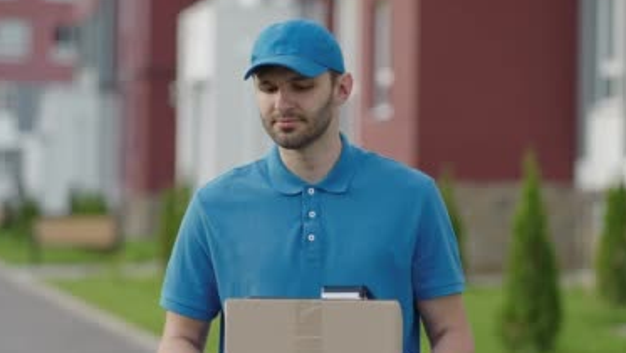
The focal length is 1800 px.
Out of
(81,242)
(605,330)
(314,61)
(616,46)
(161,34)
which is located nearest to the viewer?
(314,61)

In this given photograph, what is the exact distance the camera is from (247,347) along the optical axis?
3839 mm

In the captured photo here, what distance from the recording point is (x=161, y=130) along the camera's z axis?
50.1 m

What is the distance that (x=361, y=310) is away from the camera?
3838 millimetres

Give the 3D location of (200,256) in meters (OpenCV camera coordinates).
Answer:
(-0.26, 0.19, 4.20)

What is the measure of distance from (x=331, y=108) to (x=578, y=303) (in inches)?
746

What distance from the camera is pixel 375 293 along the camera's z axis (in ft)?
13.3

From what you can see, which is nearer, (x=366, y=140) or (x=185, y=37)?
(x=366, y=140)

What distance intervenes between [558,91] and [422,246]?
2514cm

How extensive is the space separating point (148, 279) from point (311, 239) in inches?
1081

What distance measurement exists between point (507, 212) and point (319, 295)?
2507cm

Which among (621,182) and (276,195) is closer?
(276,195)

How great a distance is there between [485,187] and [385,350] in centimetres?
2515

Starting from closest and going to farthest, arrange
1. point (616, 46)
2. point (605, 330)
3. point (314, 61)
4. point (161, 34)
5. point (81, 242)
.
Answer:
1. point (314, 61)
2. point (605, 330)
3. point (616, 46)
4. point (81, 242)
5. point (161, 34)

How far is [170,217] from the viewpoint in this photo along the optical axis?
30789 mm

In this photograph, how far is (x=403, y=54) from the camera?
29.0 m

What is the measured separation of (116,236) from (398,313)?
114ft

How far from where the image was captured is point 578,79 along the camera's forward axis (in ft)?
95.0

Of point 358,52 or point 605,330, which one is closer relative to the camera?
point 605,330

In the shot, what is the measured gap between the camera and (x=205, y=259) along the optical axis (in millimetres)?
4205

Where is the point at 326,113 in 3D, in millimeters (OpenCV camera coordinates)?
(30, -141, 4055)

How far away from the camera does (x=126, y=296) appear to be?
2681 cm

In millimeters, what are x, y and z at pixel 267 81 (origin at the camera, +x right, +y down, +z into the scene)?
(-100, -210, 4001)
